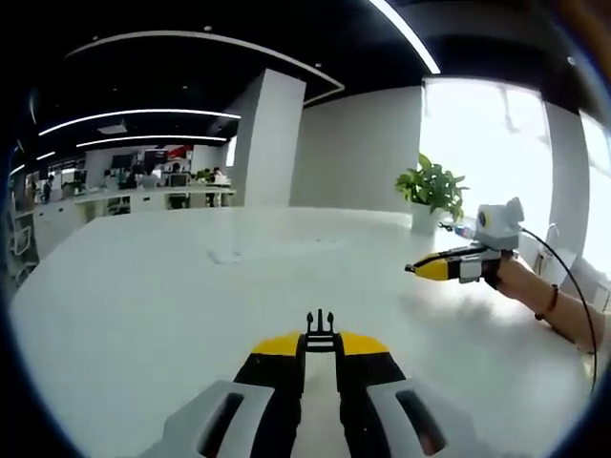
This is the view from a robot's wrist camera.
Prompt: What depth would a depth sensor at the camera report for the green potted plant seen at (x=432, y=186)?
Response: Roughly 74.5 centimetres.

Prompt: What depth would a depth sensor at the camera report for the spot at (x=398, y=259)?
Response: Roughly 40.2 centimetres.

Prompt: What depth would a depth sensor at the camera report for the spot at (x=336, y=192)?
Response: Roughly 299.8 centimetres.

